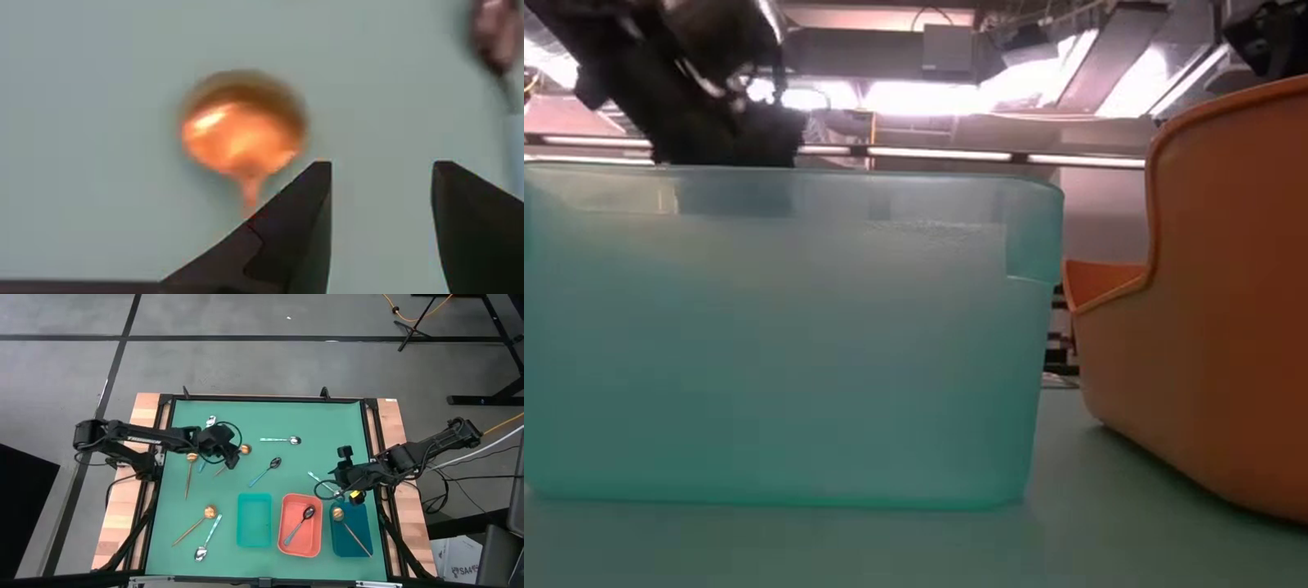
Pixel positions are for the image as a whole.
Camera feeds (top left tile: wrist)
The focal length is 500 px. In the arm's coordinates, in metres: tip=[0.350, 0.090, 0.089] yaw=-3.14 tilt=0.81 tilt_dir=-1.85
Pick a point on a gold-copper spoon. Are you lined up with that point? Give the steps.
Gold-copper spoon: at (242, 130)
Spot straight below the gripper: (284, 245)
Gap right in the image ≈ -0.023 m
Gap up in the image ≈ 0.045 m
Image right, in the arm's axes = (cos(yaw), sin(yaw)) = (cos(-3.14), sin(-3.14)) = (-1.000, -0.002)
Image up, in the arm's axes = (-sin(yaw), cos(yaw)) = (0.002, -1.000)
Move = gap right × image right + gap up × image up = -0.023 × (-1.000, -0.002) + 0.045 × (0.002, -1.000) = (0.023, -0.045) m
Target = tip + move = (0.350, 0.090) + (0.023, -0.045) = (0.373, 0.045) m
Length of the move = √(0.023² + (-0.045)²) = 0.051 m
Lined up (within 0.02 m)? 0.051 ≥ 0.02, so no
